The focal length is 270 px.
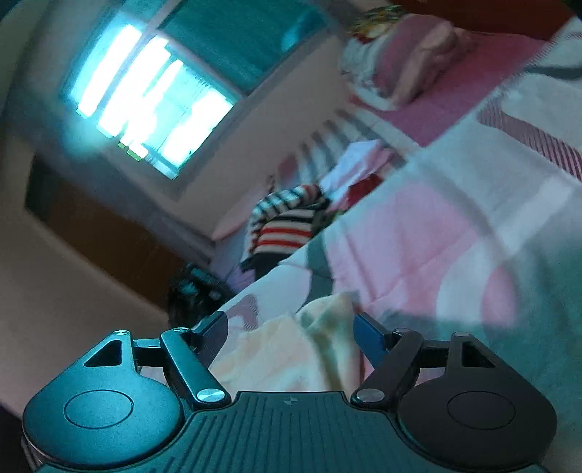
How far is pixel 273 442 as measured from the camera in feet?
0.14

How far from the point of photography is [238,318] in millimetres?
356

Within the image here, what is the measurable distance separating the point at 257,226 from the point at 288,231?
0.14 metres

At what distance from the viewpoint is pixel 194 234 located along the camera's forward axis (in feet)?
6.66

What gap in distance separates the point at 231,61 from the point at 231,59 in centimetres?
1.7

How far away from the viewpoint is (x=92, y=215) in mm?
1912

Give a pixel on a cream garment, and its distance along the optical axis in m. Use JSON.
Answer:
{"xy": [291, 349], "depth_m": 0.232}

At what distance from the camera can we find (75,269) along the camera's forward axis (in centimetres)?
210.6

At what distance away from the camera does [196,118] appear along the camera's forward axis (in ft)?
5.61

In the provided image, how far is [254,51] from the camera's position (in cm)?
144.1

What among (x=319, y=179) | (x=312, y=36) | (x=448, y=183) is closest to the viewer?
(x=448, y=183)

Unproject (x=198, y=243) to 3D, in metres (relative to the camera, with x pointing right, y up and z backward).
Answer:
(-0.722, 0.061, -2.019)

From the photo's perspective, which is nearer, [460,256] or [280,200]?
[460,256]

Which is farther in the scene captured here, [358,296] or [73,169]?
[73,169]

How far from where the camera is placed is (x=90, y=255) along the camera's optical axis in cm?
216.6

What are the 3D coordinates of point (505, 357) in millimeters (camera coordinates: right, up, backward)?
(116, -57, -105)

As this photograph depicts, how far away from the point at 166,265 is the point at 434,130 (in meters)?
2.24

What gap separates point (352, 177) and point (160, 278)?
212.3 centimetres
